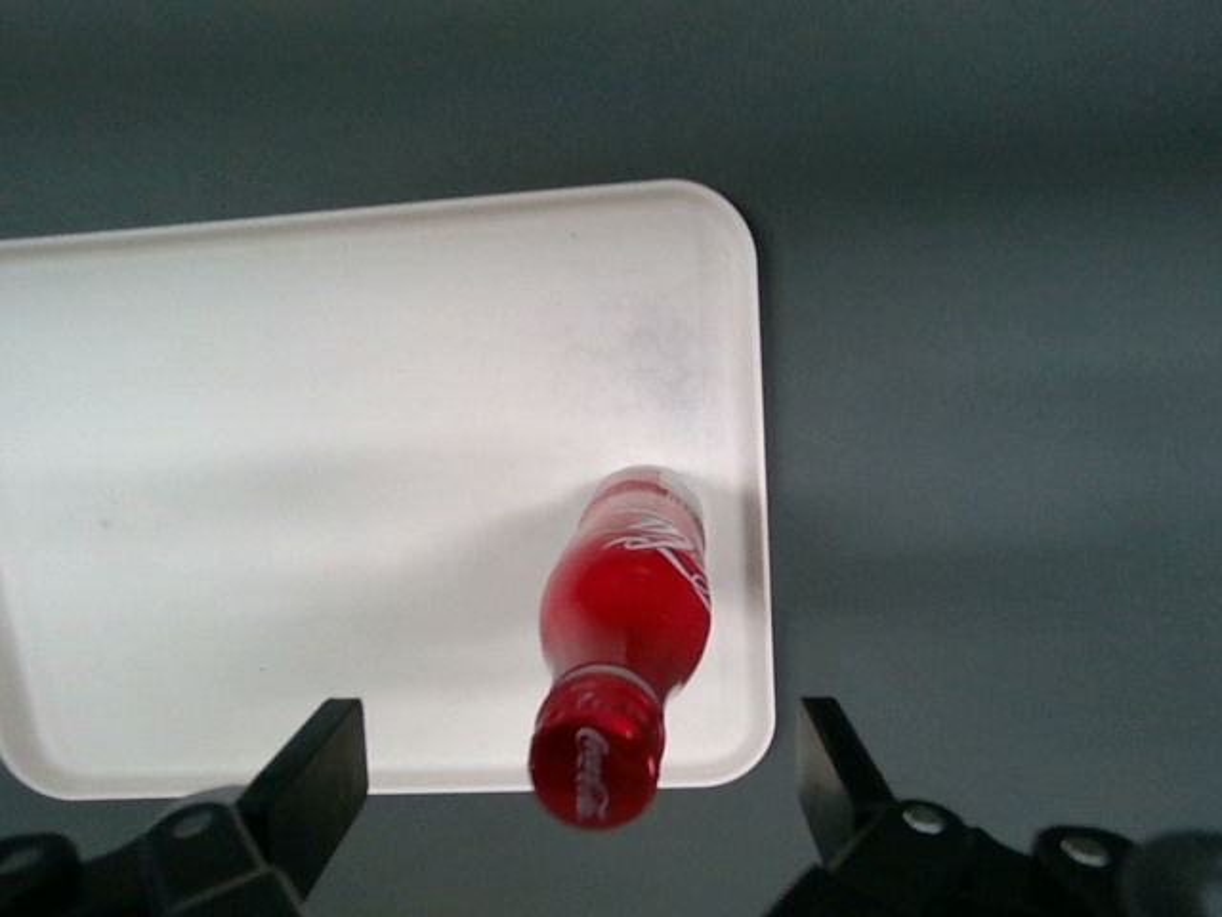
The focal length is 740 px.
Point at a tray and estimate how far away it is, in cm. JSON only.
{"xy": [308, 447], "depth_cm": 32.9}
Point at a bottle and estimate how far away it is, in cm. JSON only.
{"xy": [625, 597], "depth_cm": 19.6}
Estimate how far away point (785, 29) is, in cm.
28.6
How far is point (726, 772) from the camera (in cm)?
33.8
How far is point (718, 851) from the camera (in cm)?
35.6
